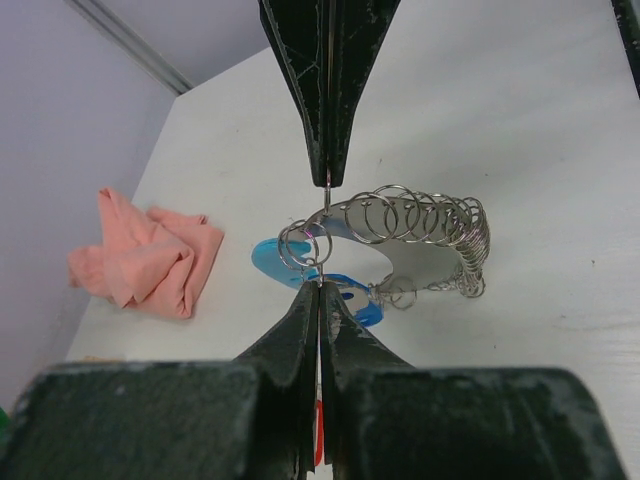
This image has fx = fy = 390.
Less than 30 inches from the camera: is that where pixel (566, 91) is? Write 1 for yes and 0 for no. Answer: 1
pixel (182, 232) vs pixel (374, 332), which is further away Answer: pixel (182, 232)
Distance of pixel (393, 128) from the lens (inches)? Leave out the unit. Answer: 15.7
